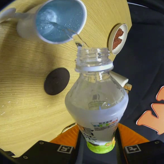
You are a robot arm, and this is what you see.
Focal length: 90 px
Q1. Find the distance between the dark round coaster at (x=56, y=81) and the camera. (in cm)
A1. Roughly 31.2 centimetres from the viewpoint.

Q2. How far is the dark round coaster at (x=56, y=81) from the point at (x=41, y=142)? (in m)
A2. roughly 0.254 metres

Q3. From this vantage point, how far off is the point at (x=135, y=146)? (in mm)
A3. Around 56 millimetres.

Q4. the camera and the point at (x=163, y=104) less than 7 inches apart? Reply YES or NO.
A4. NO.

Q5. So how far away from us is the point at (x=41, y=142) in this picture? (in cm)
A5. The camera is 7.4 centimetres from the point at (x=41, y=142).

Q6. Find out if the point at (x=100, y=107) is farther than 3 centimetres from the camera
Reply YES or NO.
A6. YES.

